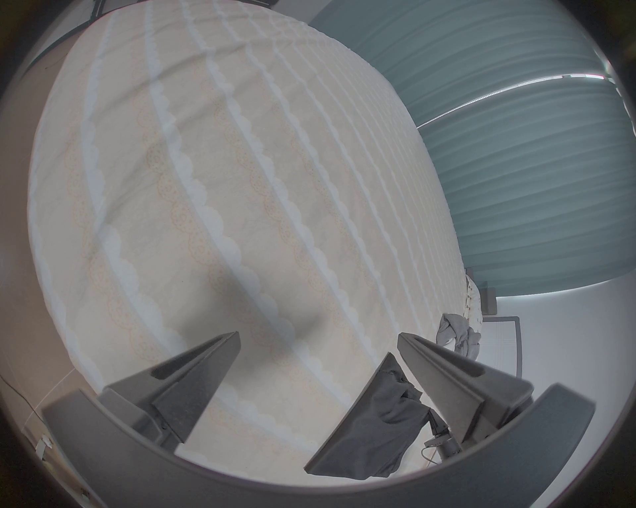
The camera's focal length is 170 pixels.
Input: Give me the depth of the surface at (286, 250). I need it in m.
Output: 0.166
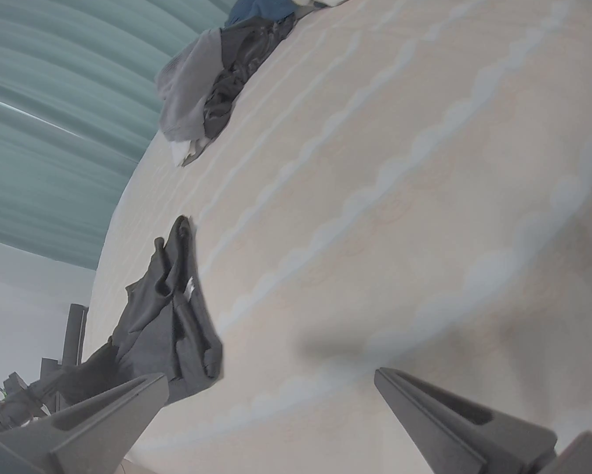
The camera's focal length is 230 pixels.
Input: Give me the depth of the surface at (307, 333). I need it in m.
Output: 0.127
